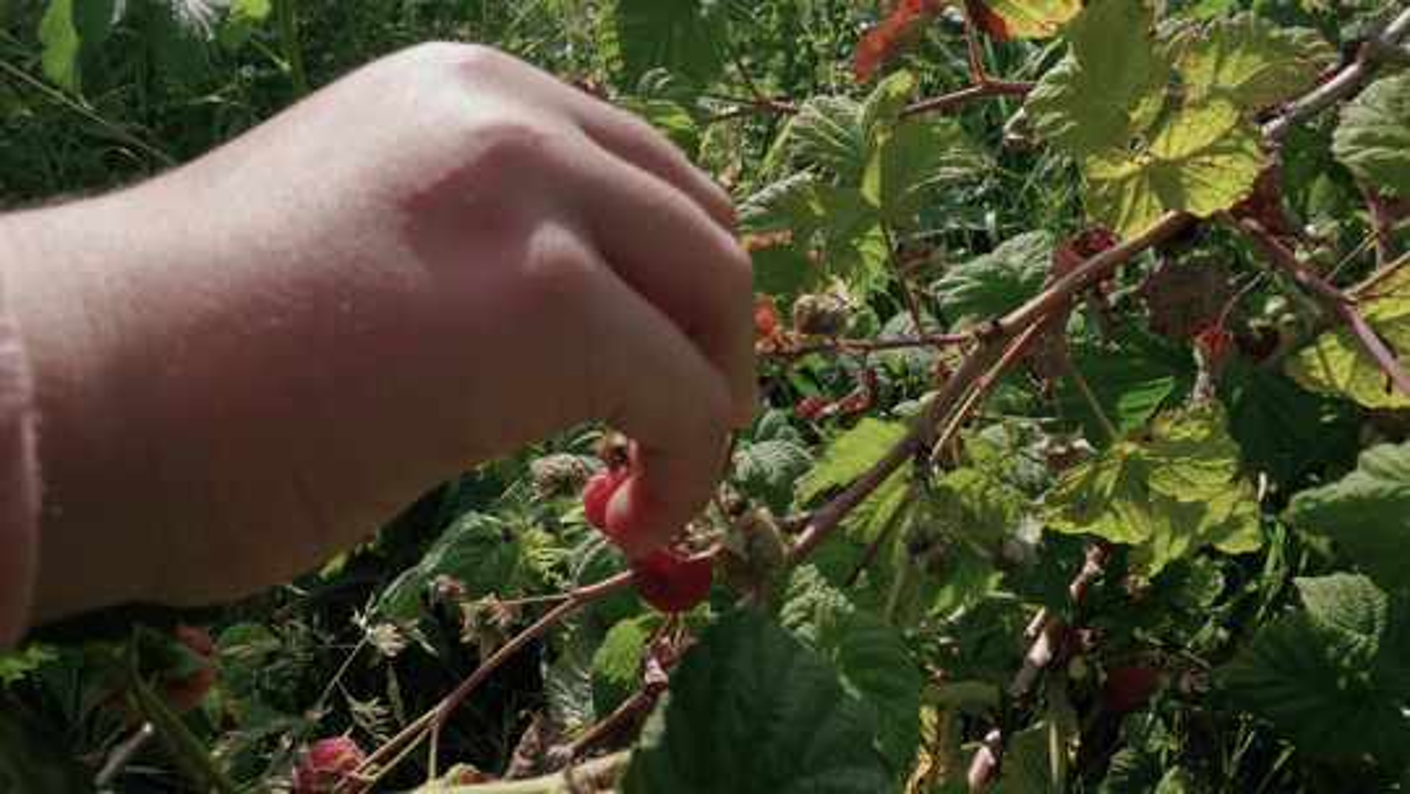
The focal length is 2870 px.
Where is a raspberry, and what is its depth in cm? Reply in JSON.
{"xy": [194, 677], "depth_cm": 62.0}
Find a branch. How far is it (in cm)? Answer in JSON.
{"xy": [972, 374], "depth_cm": 64.7}
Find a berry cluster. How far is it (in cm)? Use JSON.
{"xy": [651, 568], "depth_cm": 60.5}
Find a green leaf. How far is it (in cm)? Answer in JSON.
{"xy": [1163, 492], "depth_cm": 65.1}
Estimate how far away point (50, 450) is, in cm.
49.0
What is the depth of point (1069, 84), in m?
0.64
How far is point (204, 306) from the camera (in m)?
0.50
